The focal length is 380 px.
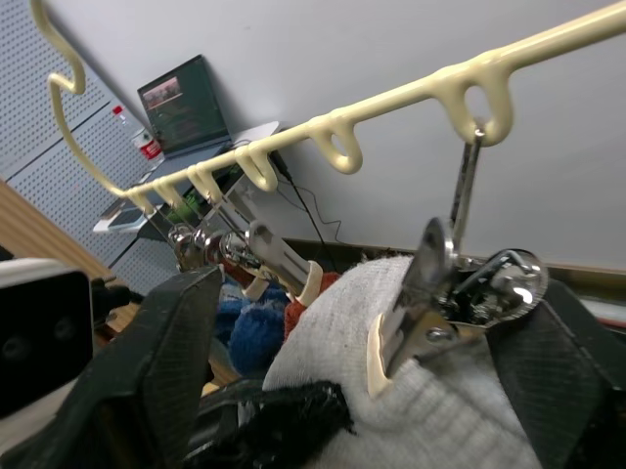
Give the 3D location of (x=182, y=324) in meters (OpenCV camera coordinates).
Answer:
(-0.026, 0.018, 0.074)

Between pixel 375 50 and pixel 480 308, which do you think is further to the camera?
pixel 375 50

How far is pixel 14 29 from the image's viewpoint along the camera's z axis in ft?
3.344

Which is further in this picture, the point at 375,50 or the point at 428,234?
the point at 375,50

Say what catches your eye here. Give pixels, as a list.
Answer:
- silver clip [417,307]

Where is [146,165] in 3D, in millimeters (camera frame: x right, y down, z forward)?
(-562, -223, 1262)

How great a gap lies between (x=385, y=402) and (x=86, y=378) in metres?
0.061

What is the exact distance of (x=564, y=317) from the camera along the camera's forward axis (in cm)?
6.9

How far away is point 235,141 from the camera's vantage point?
1.048 m

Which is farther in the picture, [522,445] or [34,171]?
[34,171]

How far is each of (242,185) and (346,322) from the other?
93.1cm

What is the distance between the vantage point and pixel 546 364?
0.071m

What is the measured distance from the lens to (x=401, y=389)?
8.5 cm

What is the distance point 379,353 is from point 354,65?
0.827m

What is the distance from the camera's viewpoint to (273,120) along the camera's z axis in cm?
100.8

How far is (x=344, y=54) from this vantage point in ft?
2.660

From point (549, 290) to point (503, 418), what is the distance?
0.028 m

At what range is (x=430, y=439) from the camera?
0.083 m
